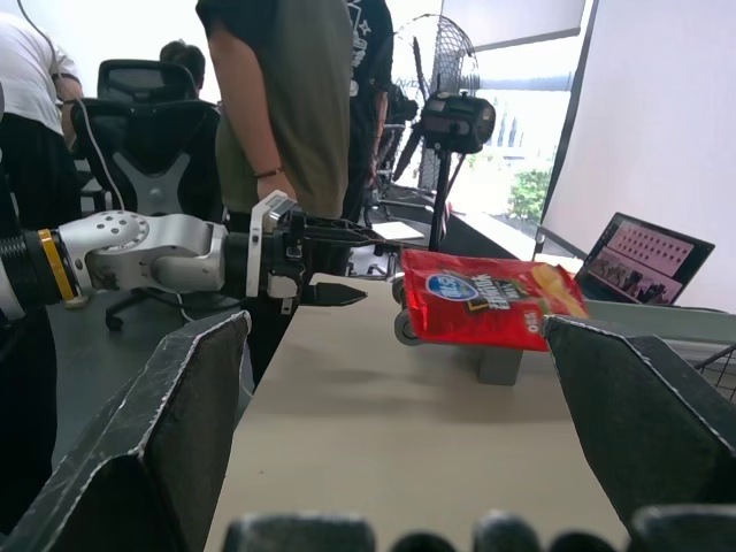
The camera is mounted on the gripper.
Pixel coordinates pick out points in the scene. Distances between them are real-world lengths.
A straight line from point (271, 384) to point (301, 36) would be 73.5 cm long.
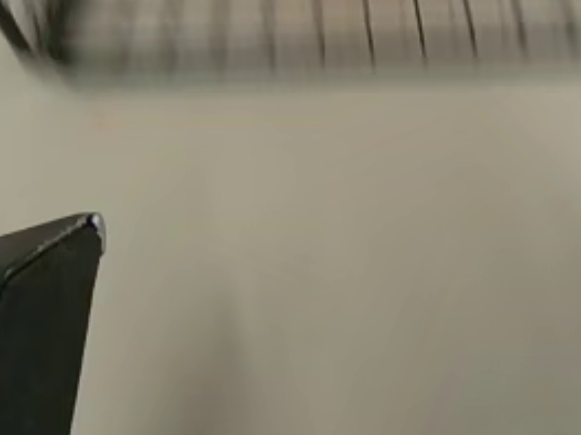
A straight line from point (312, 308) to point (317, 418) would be 2.5 cm long.
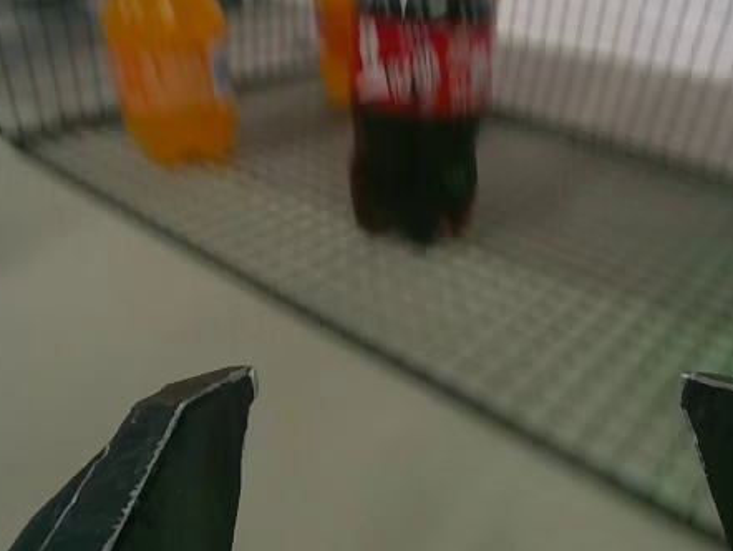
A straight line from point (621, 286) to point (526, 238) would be 5.9 cm long.
